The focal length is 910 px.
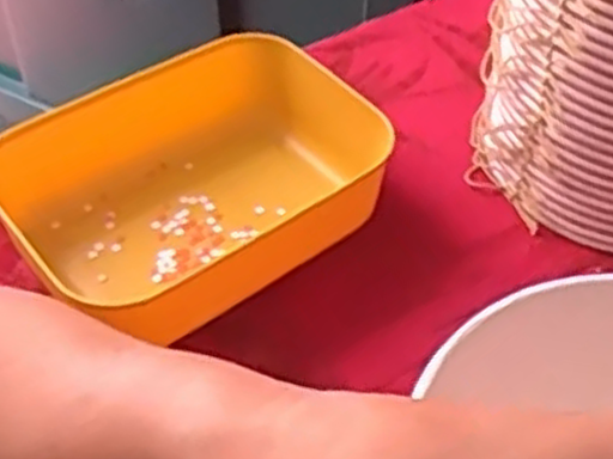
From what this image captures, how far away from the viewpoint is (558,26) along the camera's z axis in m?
0.432

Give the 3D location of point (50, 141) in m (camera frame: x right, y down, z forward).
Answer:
(-0.137, -0.049, 0.505)

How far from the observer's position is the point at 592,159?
473 millimetres

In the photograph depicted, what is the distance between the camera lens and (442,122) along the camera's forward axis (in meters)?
0.600

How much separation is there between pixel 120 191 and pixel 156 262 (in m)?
0.066

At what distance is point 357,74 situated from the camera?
62.5 cm

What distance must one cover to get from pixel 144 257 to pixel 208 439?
300mm

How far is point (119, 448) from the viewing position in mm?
247

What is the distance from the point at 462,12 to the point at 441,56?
0.214 feet

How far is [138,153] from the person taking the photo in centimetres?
54.0

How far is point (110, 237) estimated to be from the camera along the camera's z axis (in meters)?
0.510

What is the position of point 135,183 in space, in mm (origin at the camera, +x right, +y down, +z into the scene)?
(-99, -28, 545)

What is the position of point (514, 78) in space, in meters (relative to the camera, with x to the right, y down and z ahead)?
(0.113, -0.083, 0.485)

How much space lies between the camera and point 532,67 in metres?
0.467

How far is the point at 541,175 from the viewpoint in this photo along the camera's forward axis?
1.619 feet
